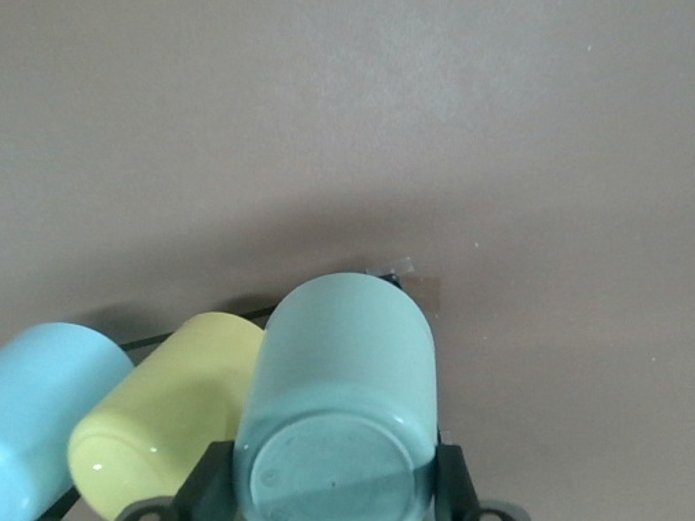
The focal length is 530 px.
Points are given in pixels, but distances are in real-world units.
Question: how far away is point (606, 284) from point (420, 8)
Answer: approx. 214 mm

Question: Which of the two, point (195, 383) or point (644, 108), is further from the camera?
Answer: point (644, 108)

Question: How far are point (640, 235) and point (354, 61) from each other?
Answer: approx. 217 mm

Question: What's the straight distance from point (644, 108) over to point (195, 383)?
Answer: approx. 307 mm

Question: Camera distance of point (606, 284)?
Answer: approx. 348 mm

